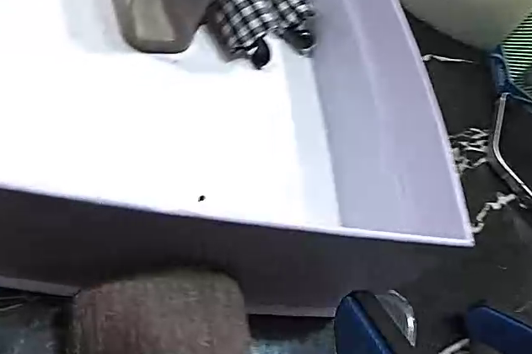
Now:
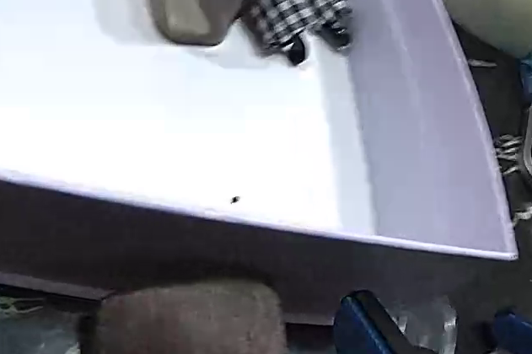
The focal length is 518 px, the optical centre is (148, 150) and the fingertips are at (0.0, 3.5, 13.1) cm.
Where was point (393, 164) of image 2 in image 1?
[357, 159]
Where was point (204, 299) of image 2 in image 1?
[170, 292]
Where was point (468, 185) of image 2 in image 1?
[427, 176]
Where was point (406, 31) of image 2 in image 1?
[367, 31]
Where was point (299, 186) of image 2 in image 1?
[265, 182]
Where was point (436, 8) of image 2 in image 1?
[394, 7]
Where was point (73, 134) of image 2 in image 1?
[48, 140]
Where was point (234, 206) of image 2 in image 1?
[202, 204]
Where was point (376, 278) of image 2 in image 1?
[337, 268]
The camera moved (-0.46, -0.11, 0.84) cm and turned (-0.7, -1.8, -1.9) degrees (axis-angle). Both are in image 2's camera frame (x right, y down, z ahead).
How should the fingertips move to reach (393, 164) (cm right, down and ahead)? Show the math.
Match in image 1: (357, 159)
Lens distortion: too large to triangulate
Estimated depth ≈ 16.8 cm
Right of the camera ≈ 8.6 cm
Down from the camera ≈ 0.5 cm
From the fingertips = (right, down, depth) − fingertips = (8.6, 0.5, 16.8) − (0.0, 3.5, 13.1) = (8.6, -3.0, 3.7) cm
Between the fingers? no
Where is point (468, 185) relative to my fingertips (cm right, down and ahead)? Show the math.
Match in image 1: (427, 176)
Lens distortion: too large to triangulate
Estimated depth ≈ 13.0 cm
Right of the camera ≈ 9.3 cm
Down from the camera ≈ 1.0 cm
From the fingertips = (right, down, depth) − fingertips = (9.3, 1.0, 13.0) − (0.0, 3.5, 13.1) = (9.3, -2.5, -0.1) cm
Between the fingers? no
